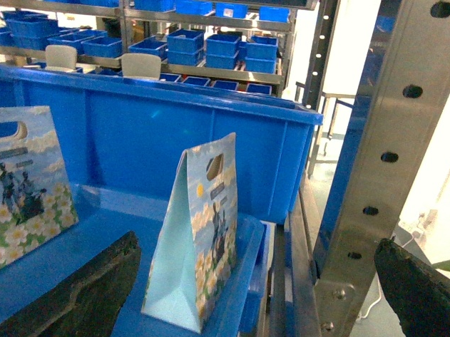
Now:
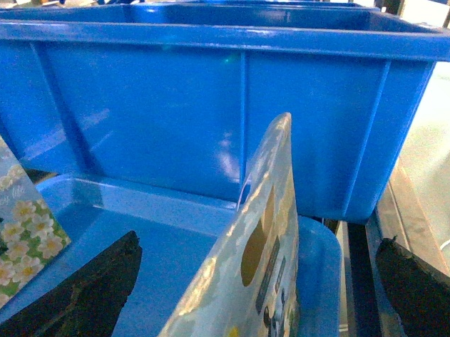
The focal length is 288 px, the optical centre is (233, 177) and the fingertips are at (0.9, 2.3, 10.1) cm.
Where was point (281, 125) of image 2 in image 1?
[229, 135]
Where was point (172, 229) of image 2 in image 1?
[149, 220]
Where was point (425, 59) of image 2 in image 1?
[303, 122]
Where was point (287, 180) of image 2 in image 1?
[231, 164]
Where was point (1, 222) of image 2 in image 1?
[45, 192]
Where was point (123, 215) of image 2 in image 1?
[113, 211]
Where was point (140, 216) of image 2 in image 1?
[126, 211]
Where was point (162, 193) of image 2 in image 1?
[147, 196]
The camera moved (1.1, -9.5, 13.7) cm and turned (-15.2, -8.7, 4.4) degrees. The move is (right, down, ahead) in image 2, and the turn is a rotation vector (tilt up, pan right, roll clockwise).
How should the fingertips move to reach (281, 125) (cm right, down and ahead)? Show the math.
Same point in image 1: (229, 135)
Lens distortion: small
Corrected for the turn = (229, 135) rotated by (15.2, 8.7, -4.4) degrees = (268, 50)
Parallax in y = 50 - 125 = -75 px
Pixels from centre = 50 - 177 = -127 px
Depth = (focal length * move down - pixels from centre * move ahead) / parallax = (288 * (-9.5) - (-127) * 13.7) / (-75) = (-2736 - (-1739.9)) / (-75) = -996.1 / (-75) = 13.3 cm
Right of the camera = (x - centre x) * depth / focal length = (281 - 233) * 13.3 / 288 = 2.2 cm
Down from the camera = (y - centre y) * depth / focal length = (125 - 177) * 13.3 / 288 = -2.4 cm
From the fingertips = (right, down, depth) - fingertips = (2.2, -2.4, 13.3) - (0.9, 2.3, 10.1) = (1.3, -4.7, 3.2) cm
Would the fingertips close on that exact spot? no
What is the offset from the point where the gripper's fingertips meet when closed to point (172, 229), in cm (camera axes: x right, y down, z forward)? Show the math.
Same point in image 1: (149, 220)
Lens distortion: small
Corrected for the turn = (149, 220) rotated by (15.2, 8.7, -4.4) degrees = (196, 147)
Parallax in y = 147 - 229 = -82 px
Pixels from centre = 147 - 177 = -30 px
Depth = (focal length * move down - pixels from centre * move ahead) / parallax = (288 * (-9.5) - (-30) * 13.7) / (-82) = (-2736 - (-411)) / (-82) = -2325 / (-82) = 28.4 cm
Right of the camera = (x - centre x) * depth / focal length = (172 - 233) * 28.4 / 288 = -6.0 cm
Down from the camera = (y - centre y) * depth / focal length = (229 - 177) * 28.4 / 288 = 5.1 cm
From the fingertips = (right, down, depth) - fingertips = (-6.0, 5.1, 28.4) - (0.9, 2.3, 10.1) = (-6.9, 2.8, 18.3) cm
Would the fingertips close on that exact spot? no
